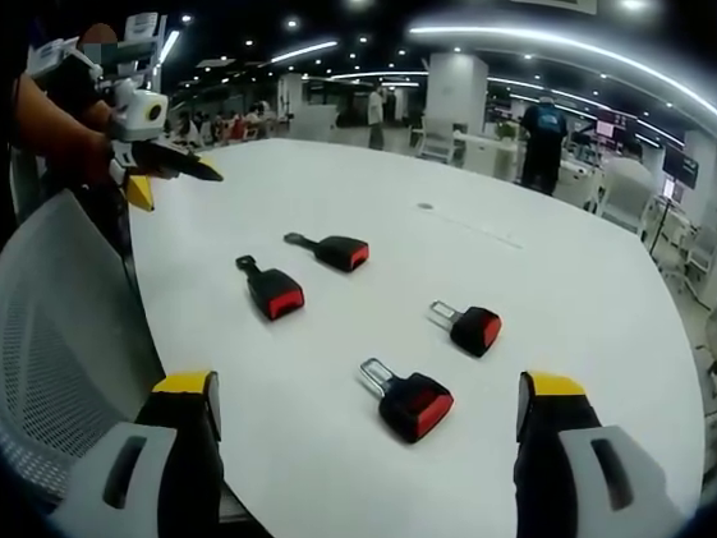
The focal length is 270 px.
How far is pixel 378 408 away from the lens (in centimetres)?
21.1

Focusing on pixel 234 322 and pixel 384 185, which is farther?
pixel 384 185

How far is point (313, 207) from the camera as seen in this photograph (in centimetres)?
63.4

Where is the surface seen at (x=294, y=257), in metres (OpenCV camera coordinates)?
(-0.104, -0.019, 0.434)

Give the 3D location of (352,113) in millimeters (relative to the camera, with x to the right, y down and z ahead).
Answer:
(-145, -3526, 5408)

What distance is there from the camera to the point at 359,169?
1.018 metres

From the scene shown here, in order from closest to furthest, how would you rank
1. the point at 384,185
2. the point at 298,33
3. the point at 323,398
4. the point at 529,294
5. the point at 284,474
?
the point at 284,474 → the point at 323,398 → the point at 529,294 → the point at 384,185 → the point at 298,33

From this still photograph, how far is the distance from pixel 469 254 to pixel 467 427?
0.325m

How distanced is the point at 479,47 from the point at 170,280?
5.869m

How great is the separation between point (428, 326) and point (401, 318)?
34 millimetres

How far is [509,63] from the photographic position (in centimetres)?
352.2

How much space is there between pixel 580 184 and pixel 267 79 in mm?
6833

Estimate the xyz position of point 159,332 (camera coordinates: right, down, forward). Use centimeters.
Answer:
(-25.2, 8.3, 26.7)

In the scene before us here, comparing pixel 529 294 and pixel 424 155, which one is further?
pixel 424 155

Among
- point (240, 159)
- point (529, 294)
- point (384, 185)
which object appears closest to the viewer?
point (529, 294)

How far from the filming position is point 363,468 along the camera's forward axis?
0.168 metres

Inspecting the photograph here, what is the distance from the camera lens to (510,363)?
251mm

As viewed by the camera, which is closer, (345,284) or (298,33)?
(345,284)

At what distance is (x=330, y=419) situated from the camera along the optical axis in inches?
8.09

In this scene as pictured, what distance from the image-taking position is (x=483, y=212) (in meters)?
0.648

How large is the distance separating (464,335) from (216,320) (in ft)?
0.954

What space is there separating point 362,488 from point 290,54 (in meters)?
7.094

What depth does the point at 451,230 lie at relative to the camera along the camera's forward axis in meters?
0.541
